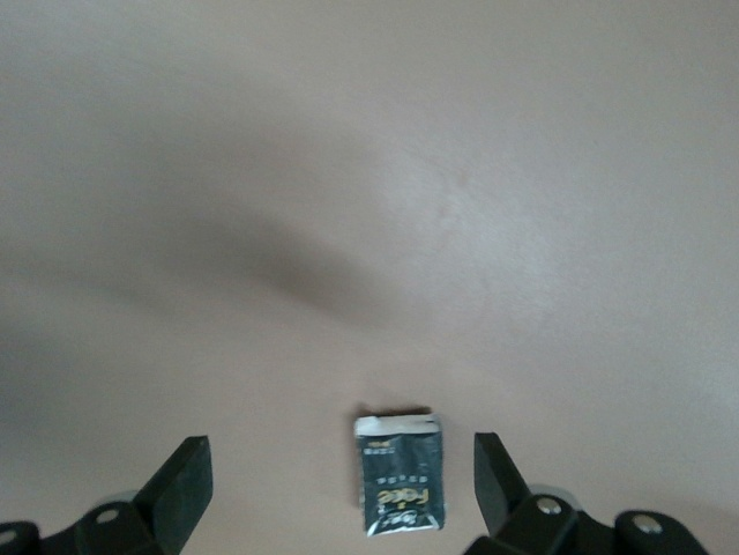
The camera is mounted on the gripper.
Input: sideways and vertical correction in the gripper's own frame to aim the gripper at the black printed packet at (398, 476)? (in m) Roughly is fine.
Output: You'd move 0.03 meters right and 0.07 meters down.
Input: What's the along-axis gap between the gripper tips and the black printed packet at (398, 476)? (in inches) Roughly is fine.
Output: Close to 4 inches.
